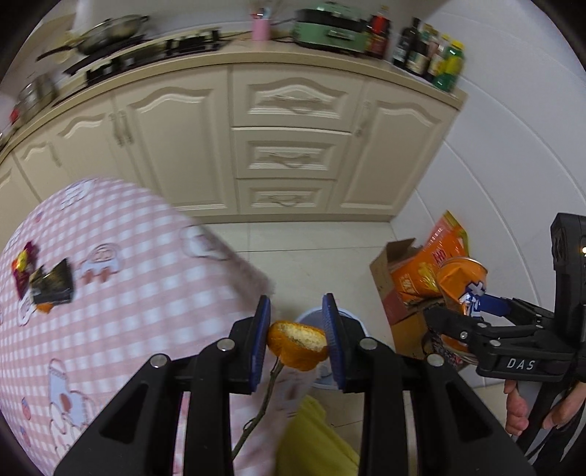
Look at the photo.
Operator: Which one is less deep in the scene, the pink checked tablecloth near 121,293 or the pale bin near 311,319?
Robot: pink checked tablecloth
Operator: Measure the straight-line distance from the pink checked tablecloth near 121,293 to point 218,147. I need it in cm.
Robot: 66.5
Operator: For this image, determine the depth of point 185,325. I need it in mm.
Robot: 154
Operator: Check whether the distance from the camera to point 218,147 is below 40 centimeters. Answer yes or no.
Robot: no
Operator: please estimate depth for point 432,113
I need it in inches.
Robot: 23.8
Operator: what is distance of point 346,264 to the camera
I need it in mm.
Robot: 1032
